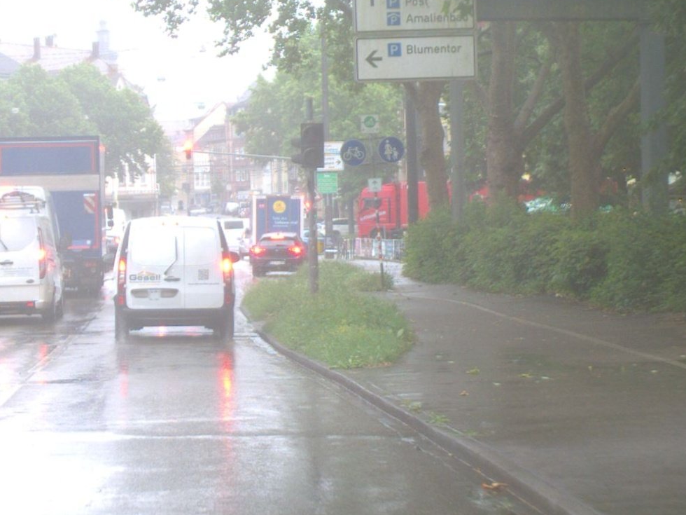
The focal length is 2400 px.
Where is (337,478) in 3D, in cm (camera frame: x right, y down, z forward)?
(-8, 331, 3627)

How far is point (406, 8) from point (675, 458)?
21557 millimetres

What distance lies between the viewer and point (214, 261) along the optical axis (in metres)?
34.1

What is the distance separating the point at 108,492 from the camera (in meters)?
57.4

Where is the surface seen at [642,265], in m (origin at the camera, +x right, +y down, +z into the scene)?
(4.27, 0.12, 34.45)

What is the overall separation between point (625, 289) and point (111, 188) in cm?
2400

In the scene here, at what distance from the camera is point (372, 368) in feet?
79.1

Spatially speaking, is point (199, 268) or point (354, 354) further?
point (199, 268)

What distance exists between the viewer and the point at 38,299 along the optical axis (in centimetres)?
4108

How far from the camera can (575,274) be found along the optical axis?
41844mm

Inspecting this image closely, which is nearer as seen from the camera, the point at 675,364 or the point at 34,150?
the point at 675,364

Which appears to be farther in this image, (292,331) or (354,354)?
(292,331)

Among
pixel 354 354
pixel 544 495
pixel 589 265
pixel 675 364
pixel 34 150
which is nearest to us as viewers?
pixel 544 495

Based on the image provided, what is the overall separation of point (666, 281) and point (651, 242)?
2.01 meters

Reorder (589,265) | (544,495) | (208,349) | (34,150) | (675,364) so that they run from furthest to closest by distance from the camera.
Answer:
(34,150) > (589,265) > (208,349) > (675,364) > (544,495)

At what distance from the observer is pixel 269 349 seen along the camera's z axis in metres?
36.1

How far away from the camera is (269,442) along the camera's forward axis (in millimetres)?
36008

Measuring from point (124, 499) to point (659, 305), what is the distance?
25.7 m

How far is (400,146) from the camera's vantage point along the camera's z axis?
173ft

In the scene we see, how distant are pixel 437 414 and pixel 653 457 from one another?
3.69 meters

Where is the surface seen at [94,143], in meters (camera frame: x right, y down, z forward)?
(-5.95, -2.73, 57.35)

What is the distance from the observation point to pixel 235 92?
36.0 meters

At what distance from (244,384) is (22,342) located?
8064 mm
